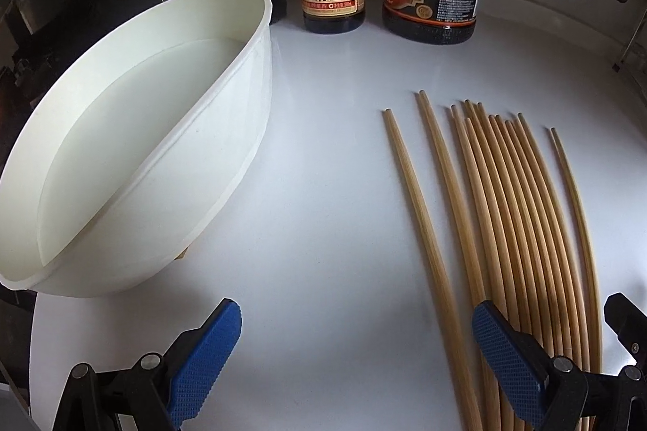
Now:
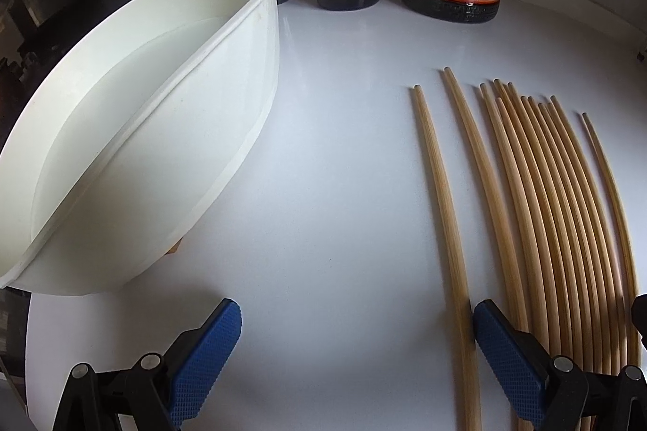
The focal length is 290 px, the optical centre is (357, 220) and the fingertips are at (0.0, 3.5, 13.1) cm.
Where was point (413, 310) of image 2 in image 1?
[395, 307]
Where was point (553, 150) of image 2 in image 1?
[516, 164]
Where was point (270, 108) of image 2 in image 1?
[265, 130]
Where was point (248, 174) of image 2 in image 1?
[248, 187]
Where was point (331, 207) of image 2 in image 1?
[318, 216]
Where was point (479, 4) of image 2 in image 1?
[455, 26]
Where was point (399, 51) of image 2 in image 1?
[378, 74]
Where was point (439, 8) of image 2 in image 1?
[418, 31]
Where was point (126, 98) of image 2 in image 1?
[132, 112]
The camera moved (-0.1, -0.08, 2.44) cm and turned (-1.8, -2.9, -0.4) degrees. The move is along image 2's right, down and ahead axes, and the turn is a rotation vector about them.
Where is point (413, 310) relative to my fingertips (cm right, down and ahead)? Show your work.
In image 1: (395, 307)
Lens distortion: too large to triangulate
Depth ≈ 11.7 cm
Right of the camera ≈ 2.4 cm
Down from the camera ≈ 3.8 cm
Offset = (right, down, depth) - fingertips = (2.4, 3.8, 11.7) - (0.0, 3.5, 13.1) = (2.4, 0.3, -1.4) cm
Between the fingers? maybe
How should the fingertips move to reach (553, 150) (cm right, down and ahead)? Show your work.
In image 1: (516, 164)
Lens distortion: too large to triangulate
Depth ≈ 14.3 cm
Right of the camera ≈ 11.9 cm
Down from the camera ≈ -4.3 cm
Offset = (right, down, depth) - fingertips = (11.9, -4.3, 14.3) - (0.0, 3.5, 13.1) = (11.9, -7.8, 1.2) cm
Between the fingers? no
